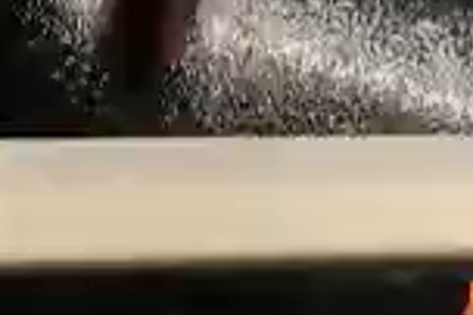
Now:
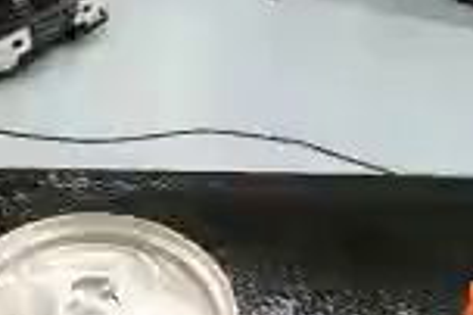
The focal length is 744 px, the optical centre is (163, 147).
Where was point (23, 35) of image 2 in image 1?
out of view
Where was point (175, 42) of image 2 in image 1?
out of view
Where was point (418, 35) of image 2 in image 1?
out of view
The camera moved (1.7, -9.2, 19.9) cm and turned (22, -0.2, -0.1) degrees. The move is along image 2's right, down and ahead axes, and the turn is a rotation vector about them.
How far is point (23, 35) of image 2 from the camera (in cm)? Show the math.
Same point in image 1: out of view, so can't triangulate
Depth ≈ 206.4 cm
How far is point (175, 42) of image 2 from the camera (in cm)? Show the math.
Same point in image 1: out of view, so can't triangulate
Depth ≈ 237.8 cm
